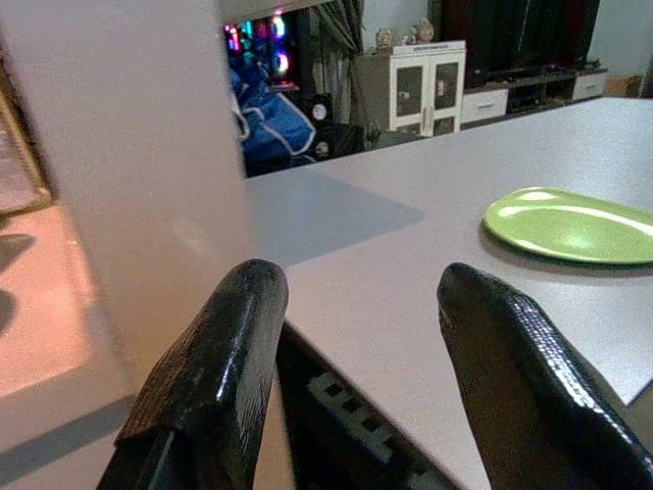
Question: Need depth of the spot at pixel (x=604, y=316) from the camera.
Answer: 35.7 cm from the camera.

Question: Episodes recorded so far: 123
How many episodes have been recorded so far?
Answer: 123 episodes

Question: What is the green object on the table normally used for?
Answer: It is normally used for serving or holding food.

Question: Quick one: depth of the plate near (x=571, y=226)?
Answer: 51.3 cm or so.

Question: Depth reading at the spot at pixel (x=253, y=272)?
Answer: 8.7 cm.

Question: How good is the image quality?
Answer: The image is somewhat grainy, but the main objects are clear enough to make out.

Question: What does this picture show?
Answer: Two black gripper fingers reach over a white tabletop with a green plate on it, with a living area containing cabinets and a TV in the background.

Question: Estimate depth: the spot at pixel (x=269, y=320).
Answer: Its depth is about 8.5 cm.

